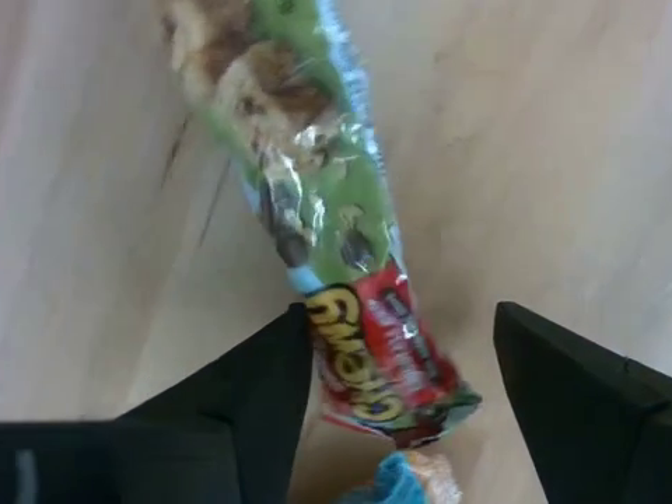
Operator: How far does the camera sit from the blue bar at (403, 485)?
Robot: 10.4 cm.
Operator: Find the depth of the green bar at (333, 238).
Robot: 8.5 cm.
Operator: What distance separates point (496, 161) from the camera?
Robot: 10.7 cm.
Operator: Which is more close to camera, point (156, 410) or point (578, 324)?
Robot: Point (156, 410).
Operator: How far is the blue bar at (403, 485) located from the green bar at (333, 238)?
Robot: 6.1 cm.
Operator: how far is point (406, 440) from point (578, 324) in real life
Robot: 5.3 cm.
Operator: Give me the depth of point (101, 319).
Robot: 11.2 cm.
